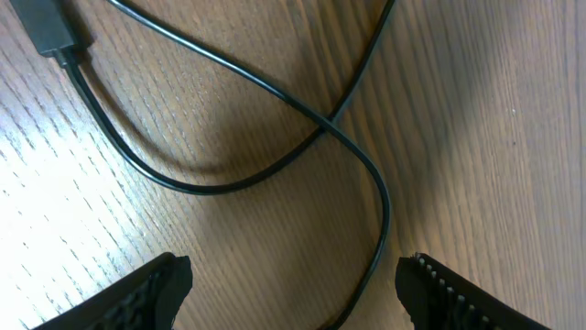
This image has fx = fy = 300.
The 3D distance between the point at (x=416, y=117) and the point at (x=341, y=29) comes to three inches.
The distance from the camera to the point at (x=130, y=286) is three inches.
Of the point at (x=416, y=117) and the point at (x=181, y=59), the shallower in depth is the point at (x=181, y=59).
